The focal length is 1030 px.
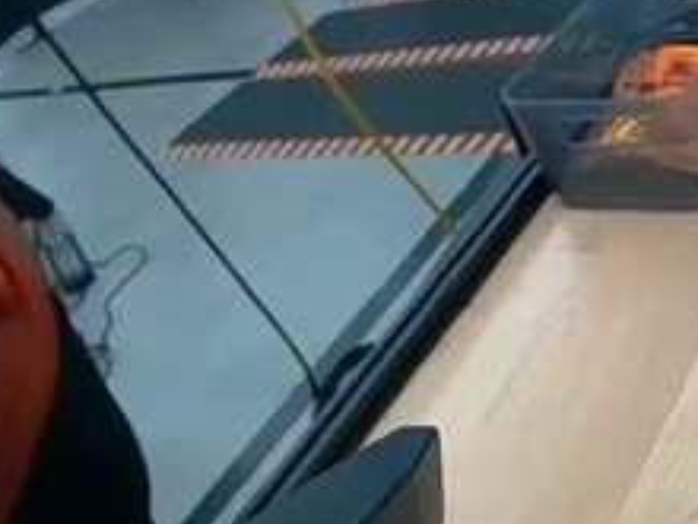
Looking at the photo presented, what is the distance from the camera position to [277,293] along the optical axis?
255.6cm

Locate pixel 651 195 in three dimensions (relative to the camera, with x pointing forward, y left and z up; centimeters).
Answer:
(59.7, -18.1, 4.0)

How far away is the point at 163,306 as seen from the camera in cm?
275.6

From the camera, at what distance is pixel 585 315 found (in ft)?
1.803

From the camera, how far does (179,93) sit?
4145mm

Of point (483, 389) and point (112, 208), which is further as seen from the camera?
point (112, 208)

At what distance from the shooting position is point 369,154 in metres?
2.990

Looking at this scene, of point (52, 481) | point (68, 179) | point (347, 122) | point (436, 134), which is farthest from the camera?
point (68, 179)

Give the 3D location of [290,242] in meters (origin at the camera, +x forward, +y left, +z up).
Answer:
(2.745, 0.137, 0.046)

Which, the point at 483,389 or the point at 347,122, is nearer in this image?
the point at 483,389

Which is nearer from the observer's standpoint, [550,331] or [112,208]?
[550,331]

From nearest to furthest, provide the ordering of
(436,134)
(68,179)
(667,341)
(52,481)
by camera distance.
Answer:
1. (667,341)
2. (52,481)
3. (436,134)
4. (68,179)

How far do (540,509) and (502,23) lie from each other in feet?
10.093

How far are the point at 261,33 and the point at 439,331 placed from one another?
387.7 centimetres

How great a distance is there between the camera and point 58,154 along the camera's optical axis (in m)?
4.082

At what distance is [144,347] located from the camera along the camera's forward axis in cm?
262.3

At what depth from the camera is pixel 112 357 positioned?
2.646m

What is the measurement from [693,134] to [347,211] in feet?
7.281

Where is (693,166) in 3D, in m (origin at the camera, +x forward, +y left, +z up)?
(0.568, -0.196, 0.055)

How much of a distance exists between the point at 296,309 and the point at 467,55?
4.016ft

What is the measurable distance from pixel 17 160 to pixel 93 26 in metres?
1.492

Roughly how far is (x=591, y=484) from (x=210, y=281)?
2.356 m

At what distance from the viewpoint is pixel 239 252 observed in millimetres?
2832
